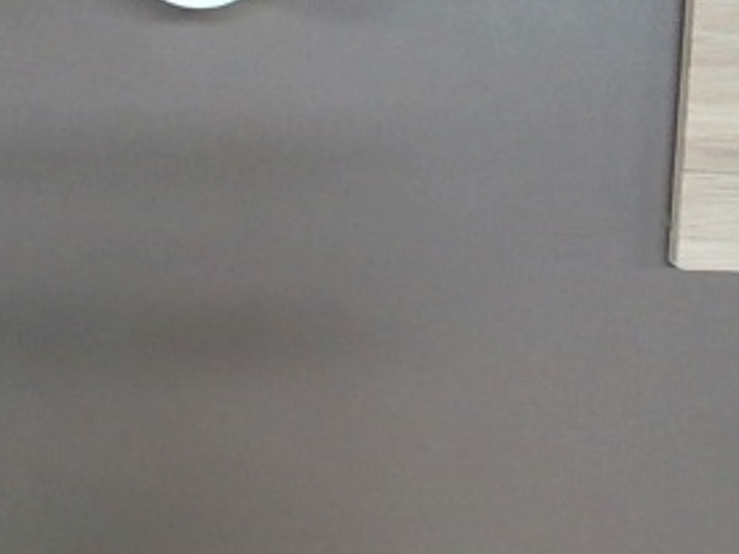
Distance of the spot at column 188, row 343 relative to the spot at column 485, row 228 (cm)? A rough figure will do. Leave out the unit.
18
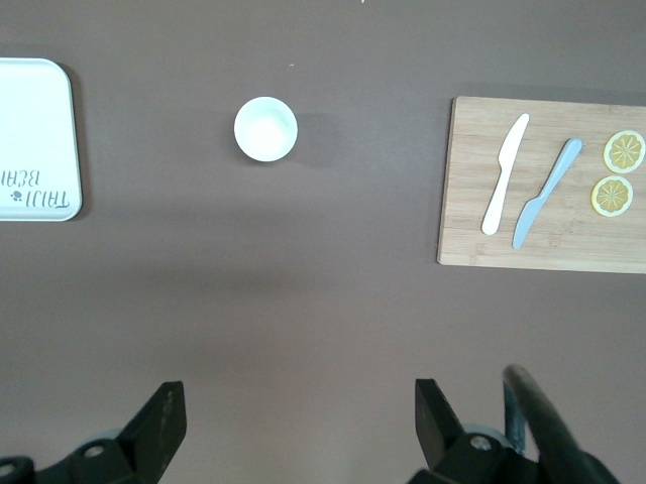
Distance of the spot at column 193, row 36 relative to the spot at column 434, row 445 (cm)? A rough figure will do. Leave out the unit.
57
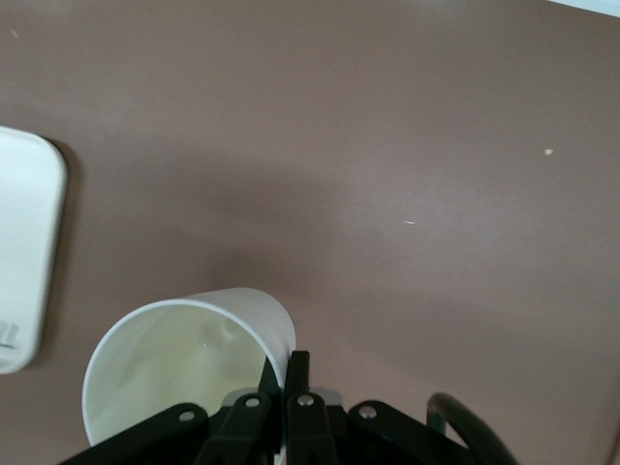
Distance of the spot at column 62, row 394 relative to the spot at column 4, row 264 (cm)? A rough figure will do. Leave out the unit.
13
